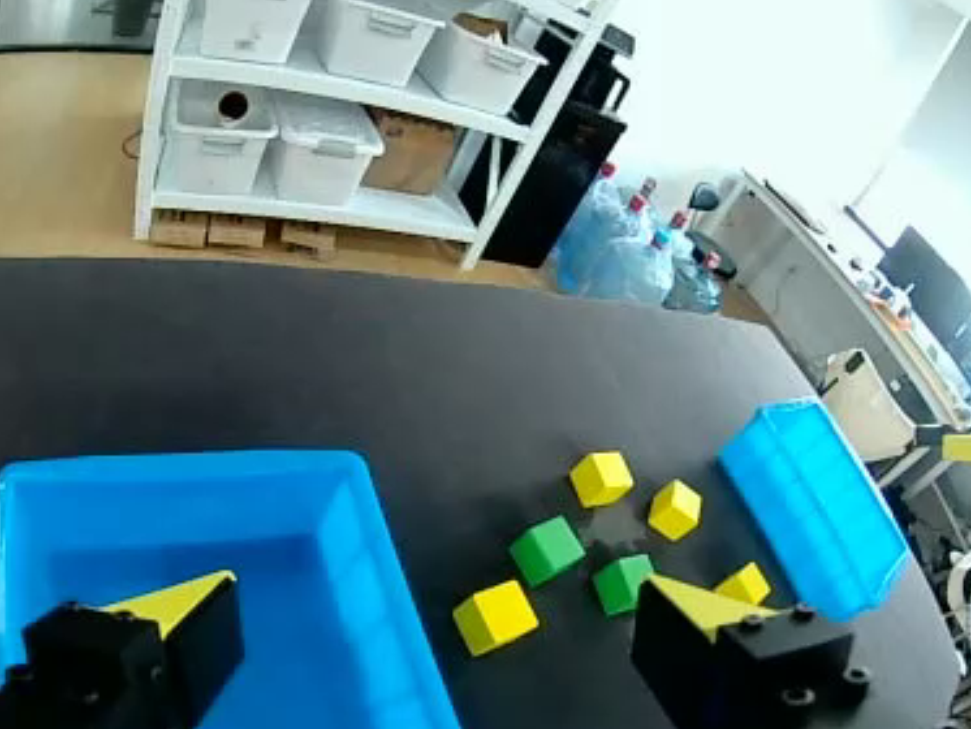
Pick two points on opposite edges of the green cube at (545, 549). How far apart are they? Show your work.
Physical size ≈ 4.0 cm
Endpoints: (517, 567), (573, 533)
Size in pixels = sqrt((573 - 517)^2 + (567 - 533)^2) = 66 px
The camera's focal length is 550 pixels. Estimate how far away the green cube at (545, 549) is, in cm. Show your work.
Distance = focal length * physical size / size in pixels = 550 * 4.0 / 66 = 33.3 cm
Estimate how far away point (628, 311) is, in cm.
62.2
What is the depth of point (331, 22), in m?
1.174
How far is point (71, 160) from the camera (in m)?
1.501
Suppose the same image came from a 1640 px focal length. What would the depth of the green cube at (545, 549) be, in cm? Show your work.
Distance = focal length * physical size / size in pixels = 1640 * 4.0 / 66 = 99.4 cm
